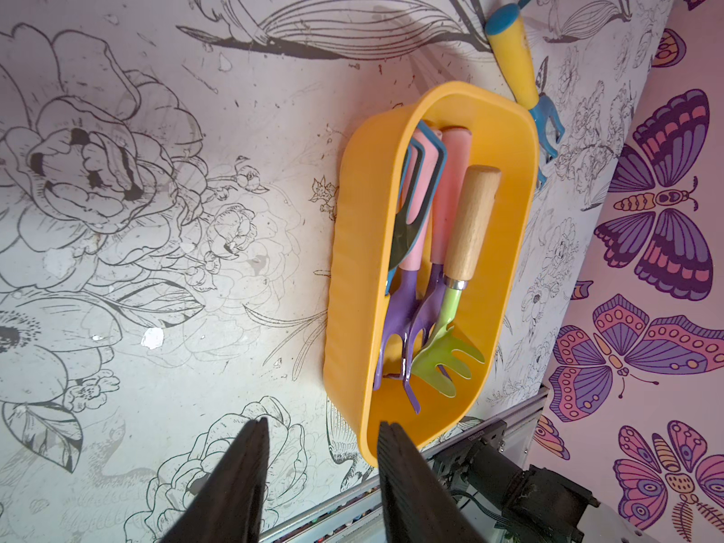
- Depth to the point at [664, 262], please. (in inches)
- Maybe 22.8 in.
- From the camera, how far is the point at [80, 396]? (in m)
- Somewhere near 0.143 m.
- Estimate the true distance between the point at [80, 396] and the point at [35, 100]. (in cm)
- Straight line: 13.3 cm.
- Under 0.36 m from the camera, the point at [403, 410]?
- yes
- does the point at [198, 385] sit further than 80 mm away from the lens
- yes
